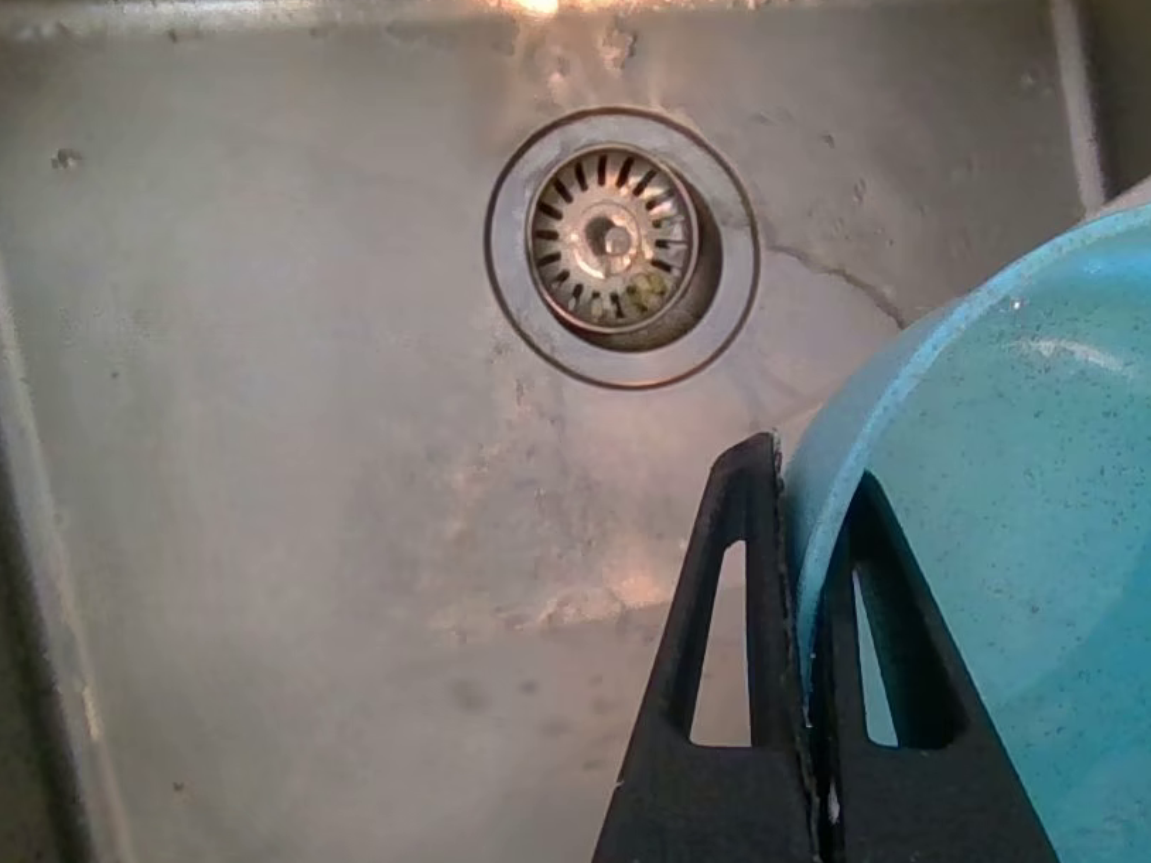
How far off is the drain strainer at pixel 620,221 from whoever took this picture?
The depth is 39.0 cm.

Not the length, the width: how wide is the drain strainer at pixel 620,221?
Just about 11.9 cm.

